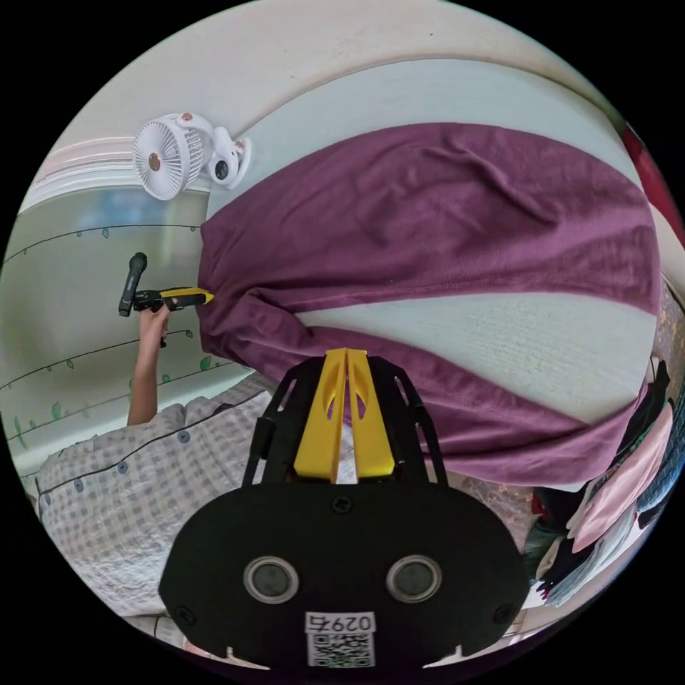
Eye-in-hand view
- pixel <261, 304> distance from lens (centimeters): 24
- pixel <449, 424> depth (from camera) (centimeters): 19
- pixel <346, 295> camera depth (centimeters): 19
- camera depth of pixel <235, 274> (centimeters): 29
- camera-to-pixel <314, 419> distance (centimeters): 8
